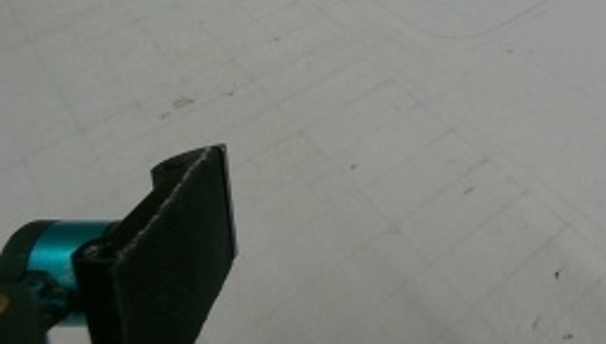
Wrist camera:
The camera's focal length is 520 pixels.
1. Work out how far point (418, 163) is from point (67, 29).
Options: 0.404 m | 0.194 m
0.194 m
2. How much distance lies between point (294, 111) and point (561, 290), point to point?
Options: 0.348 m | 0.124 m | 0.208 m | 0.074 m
0.124 m
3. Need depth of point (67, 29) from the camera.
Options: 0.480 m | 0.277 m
0.277 m
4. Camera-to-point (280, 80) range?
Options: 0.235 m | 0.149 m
0.235 m
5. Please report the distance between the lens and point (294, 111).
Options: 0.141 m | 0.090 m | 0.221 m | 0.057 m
0.221 m
